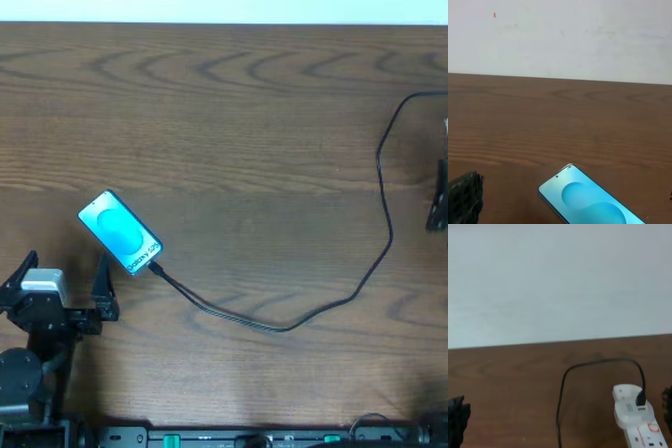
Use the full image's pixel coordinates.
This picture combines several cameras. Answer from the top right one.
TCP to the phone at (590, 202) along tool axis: 11.2 centimeters
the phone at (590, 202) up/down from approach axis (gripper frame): down 14.8 centimeters
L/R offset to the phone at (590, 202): right 1.5 centimeters
